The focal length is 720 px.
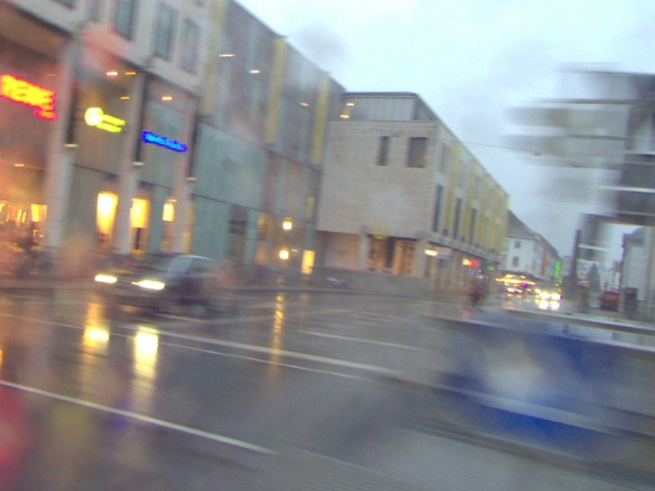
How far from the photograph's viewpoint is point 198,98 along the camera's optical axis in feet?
124

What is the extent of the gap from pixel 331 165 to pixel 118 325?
52.5 meters

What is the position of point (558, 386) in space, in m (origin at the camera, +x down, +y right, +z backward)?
(0.62, 1.03, -3.58)

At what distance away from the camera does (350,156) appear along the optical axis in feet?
218

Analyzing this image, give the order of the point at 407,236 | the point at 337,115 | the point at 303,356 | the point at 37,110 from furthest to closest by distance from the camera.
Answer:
the point at 337,115
the point at 407,236
the point at 37,110
the point at 303,356

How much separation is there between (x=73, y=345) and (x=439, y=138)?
57.1 m

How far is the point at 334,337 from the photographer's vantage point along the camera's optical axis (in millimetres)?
15591

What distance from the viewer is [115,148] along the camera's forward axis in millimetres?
36891

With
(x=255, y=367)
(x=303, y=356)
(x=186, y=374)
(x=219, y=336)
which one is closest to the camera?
(x=186, y=374)

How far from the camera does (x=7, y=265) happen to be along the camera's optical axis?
819 inches

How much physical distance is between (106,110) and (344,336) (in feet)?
80.8

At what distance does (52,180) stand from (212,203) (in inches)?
792

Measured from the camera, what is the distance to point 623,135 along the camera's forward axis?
715cm

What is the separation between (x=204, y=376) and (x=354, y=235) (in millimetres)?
60926

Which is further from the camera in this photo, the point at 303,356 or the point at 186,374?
the point at 303,356

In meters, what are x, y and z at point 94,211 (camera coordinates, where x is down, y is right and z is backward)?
(-1.69, -11.95, -35.69)

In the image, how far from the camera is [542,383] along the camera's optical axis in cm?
361

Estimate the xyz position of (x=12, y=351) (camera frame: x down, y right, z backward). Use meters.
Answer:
(1.28, -3.89, -8.43)

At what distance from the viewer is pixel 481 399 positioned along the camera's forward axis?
3.72 metres

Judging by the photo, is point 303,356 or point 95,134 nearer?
point 303,356

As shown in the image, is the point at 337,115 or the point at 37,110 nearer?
the point at 37,110

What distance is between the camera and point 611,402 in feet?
11.5

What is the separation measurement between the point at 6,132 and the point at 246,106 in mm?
23961
